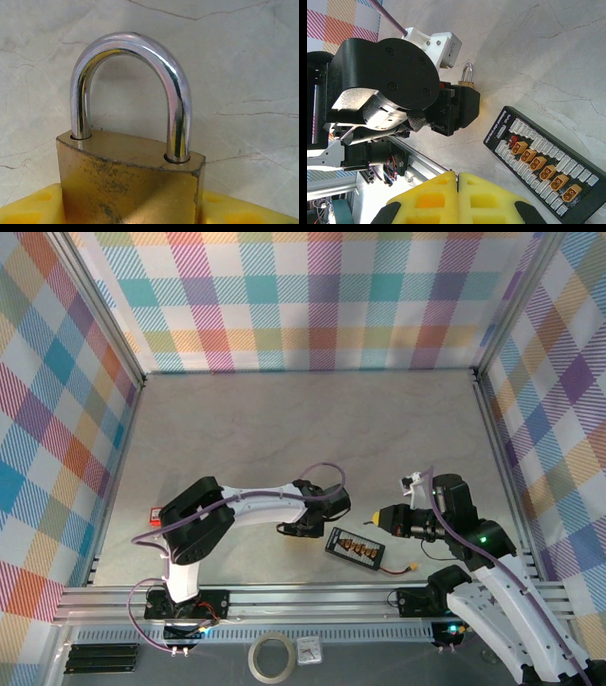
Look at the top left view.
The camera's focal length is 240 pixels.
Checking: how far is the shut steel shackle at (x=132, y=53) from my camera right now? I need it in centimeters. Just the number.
6.5
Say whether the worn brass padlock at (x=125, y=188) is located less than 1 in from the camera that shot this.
No.
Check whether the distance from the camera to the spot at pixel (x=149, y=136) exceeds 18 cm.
No.
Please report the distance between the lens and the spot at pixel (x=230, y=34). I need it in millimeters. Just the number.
77
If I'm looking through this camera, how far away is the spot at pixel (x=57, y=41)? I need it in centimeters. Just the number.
7.9
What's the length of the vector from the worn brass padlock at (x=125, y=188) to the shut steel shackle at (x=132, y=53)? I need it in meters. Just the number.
0.038
